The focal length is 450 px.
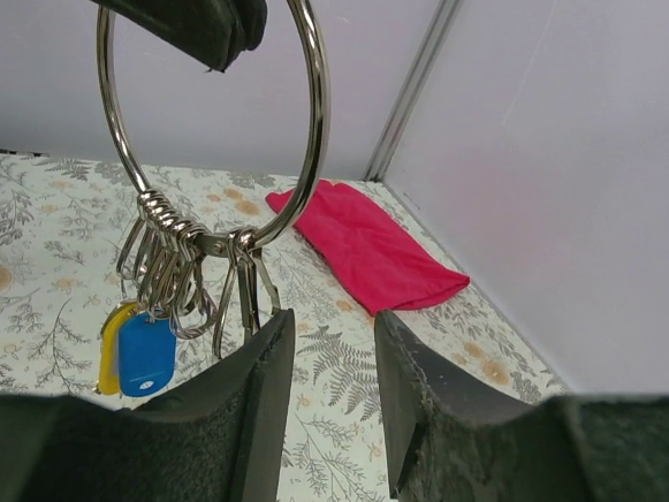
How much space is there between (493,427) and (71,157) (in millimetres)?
831

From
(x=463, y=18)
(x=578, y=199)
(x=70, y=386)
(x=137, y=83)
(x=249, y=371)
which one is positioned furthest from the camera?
(x=463, y=18)

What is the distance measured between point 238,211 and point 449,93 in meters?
0.459

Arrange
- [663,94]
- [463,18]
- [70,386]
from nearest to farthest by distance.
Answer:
[70,386] → [663,94] → [463,18]

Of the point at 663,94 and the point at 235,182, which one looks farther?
the point at 235,182

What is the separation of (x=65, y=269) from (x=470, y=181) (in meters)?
0.649

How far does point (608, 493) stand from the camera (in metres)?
0.029

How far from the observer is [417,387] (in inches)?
3.25

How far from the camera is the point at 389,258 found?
2.380 feet

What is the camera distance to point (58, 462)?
0.031 metres

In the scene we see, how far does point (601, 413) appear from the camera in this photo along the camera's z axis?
33mm

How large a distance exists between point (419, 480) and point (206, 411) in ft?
0.117

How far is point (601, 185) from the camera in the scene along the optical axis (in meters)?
0.624

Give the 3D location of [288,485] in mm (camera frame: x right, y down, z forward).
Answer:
(-41, 206, 390)

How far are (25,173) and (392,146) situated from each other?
2.203 ft

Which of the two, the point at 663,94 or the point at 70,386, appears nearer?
the point at 70,386

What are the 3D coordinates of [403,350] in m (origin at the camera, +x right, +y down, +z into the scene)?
(0.016, 0.023, 0.104)

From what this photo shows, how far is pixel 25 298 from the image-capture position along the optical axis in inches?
17.67

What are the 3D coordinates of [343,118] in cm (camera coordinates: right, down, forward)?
(1.9, -26.6, 91.1)

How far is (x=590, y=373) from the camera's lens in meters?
0.642

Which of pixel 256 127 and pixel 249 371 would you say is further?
pixel 256 127

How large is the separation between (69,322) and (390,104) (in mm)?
726

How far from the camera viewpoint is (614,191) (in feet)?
2.002
